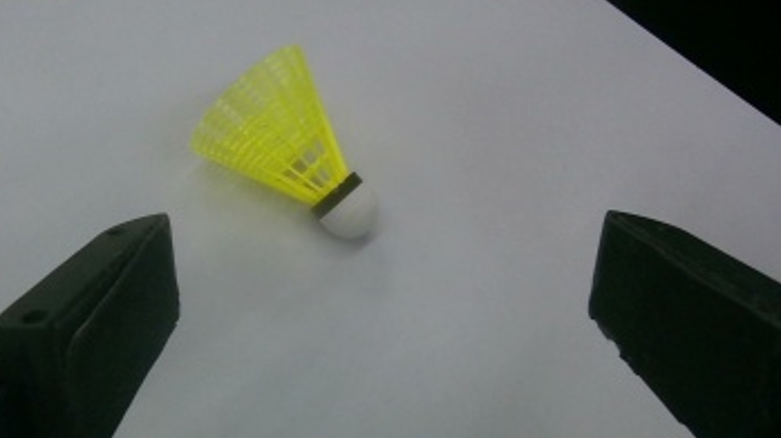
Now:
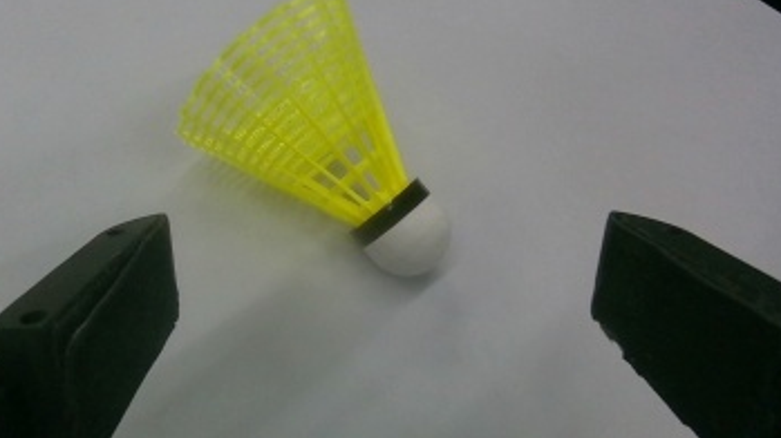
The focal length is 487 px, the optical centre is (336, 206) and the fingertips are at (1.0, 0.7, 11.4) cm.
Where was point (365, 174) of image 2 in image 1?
[318, 169]
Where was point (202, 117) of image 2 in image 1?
[208, 136]
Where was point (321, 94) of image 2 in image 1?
[287, 119]
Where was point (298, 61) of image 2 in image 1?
[272, 98]
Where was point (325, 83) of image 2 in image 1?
[290, 112]
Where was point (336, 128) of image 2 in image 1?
[298, 140]
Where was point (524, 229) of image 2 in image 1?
[436, 203]
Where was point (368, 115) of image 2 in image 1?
[319, 131]
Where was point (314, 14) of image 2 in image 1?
[281, 67]
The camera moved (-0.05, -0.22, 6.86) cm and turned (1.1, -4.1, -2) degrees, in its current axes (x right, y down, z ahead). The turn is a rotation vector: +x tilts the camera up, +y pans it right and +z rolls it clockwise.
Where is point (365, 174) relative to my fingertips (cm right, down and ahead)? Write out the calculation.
In image 1: (318, 169)
Lens distortion: small
Corrected for the turn = (318, 169) rotated by (-1.1, 4.1, 2) degrees = (354, 178)
Shift in x = 354 − 365 = -11 px
Pixels from centre = 354 − 336 = 18 px
Depth = (focal length × move right − pixels from centre × move ahead) ÷ shift = (487 × (-0.05) − 18 × 6.86) ÷ (-11) = (-24.35 − 123.48) ÷ (-11) = -147.83 ÷ (-11) = 13.4 cm
Right of the camera = (x − centre x) × depth ÷ focal length = (365 − 336) × 13.4 ÷ 487 = 0.8 cm
Down from the camera = (y − centre y) × depth ÷ focal length = (174 − 206) × 13.4 ÷ 487 = -0.9 cm
Offset = (right, down, depth) − fingertips = (0.8, -0.9, 13.4) − (1.0, 0.7, 11.4) = (-0.2, -1.6, 2.0) cm
Between the fingers? no
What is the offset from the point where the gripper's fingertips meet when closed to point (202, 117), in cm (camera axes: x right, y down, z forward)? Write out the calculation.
In image 1: (208, 136)
Lens distortion: small
Corrected for the turn = (208, 136) rotated by (-1.1, 4.1, 2) degrees = (247, 143)
Shift in x = 247 − 202 = 45 px
Pixels from centre = 247 − 336 = -89 px
Depth = (focal length × move right − pixels from centre × move ahead) ÷ shift = (487 × (-0.05) − (-89) × 6.86) ÷ 45 = (-24.35 − (-610.54)) ÷ 45 = 586.19 ÷ 45 = 13.0 cm
Right of the camera = (x − centre x) × depth ÷ focal length = (202 − 336) × 13.0 ÷ 487 = -3.6 cm
Down from the camera = (y − centre y) × depth ÷ focal length = (117 − 206) × 13.0 ÷ 487 = -2.4 cm
Offset = (right, down, depth) − fingertips = (-3.6, -2.4, 13.0) − (1.0, 0.7, 11.4) = (-4.6, -3.1, 1.6) cm
Between the fingers? no
